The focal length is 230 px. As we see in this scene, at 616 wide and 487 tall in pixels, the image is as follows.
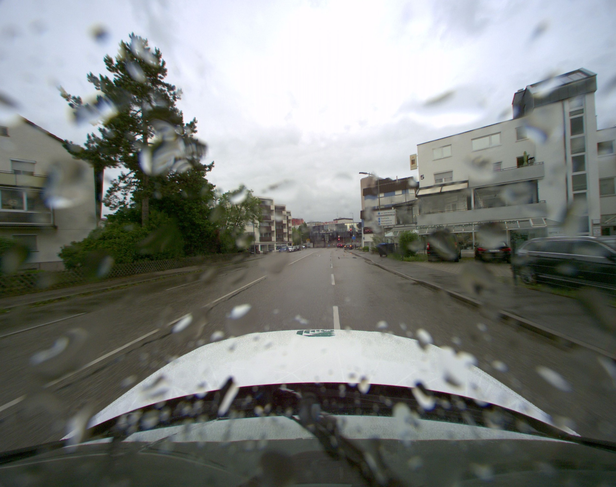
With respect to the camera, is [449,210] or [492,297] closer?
[492,297]

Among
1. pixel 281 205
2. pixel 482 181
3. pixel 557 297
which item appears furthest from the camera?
pixel 281 205

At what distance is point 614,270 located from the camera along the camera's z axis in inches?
171

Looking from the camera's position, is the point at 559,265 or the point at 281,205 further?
the point at 281,205

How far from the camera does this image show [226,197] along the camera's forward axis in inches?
1186

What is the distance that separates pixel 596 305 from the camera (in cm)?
448

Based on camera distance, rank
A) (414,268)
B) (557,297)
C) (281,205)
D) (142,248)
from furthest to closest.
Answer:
(281,205)
(142,248)
(414,268)
(557,297)

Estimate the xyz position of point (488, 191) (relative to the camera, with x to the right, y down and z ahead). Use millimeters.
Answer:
(18686, -5274, 24445)

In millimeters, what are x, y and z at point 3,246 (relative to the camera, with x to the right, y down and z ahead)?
(-12706, 161, 9475)

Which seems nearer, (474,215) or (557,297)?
(557,297)

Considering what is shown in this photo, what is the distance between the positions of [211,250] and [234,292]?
1817 centimetres

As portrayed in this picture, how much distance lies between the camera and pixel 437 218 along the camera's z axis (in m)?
25.1

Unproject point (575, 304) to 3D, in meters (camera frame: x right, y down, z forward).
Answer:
(5.27, 1.23, 4.61)

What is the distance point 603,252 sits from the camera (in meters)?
4.56

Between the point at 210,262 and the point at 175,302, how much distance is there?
57.4ft

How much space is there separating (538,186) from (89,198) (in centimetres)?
3869

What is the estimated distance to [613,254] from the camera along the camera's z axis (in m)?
4.36

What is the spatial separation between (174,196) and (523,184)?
32.5 metres

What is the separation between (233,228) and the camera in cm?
2981

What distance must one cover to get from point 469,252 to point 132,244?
91.4ft

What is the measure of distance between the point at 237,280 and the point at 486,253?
48.1 feet

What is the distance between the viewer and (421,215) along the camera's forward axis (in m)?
26.1

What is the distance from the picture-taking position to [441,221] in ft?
81.7
